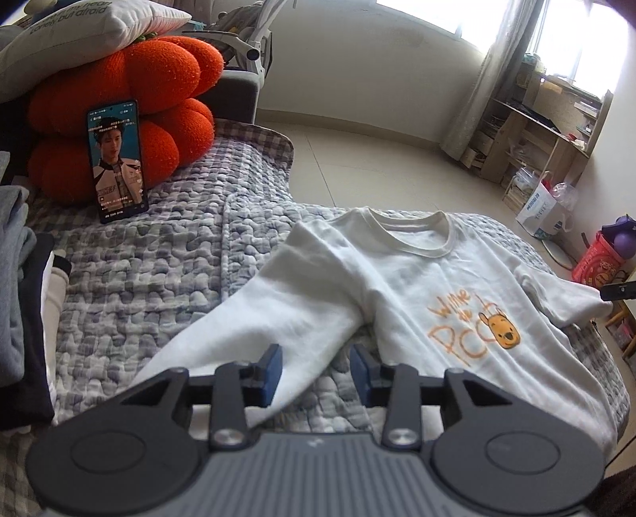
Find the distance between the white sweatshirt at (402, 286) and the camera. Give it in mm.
about 320 mm
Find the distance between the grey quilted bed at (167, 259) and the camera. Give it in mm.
about 301 mm
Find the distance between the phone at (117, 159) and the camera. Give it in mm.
about 303 mm
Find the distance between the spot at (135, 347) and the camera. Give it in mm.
about 226 mm
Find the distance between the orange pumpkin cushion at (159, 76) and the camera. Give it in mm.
about 293 mm
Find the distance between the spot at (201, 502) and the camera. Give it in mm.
about 39 mm
